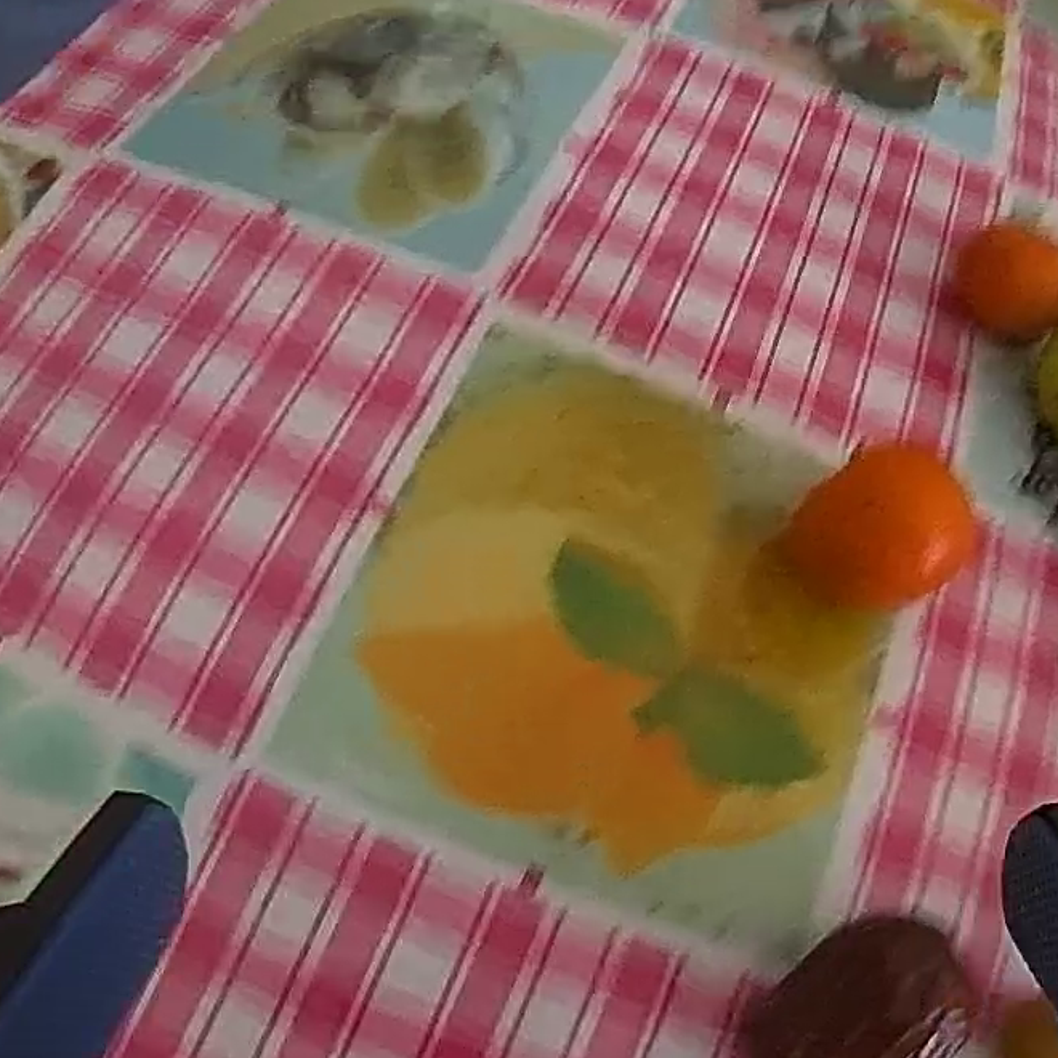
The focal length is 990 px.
**the small orange near (876, 531), width**
roughly 38 mm

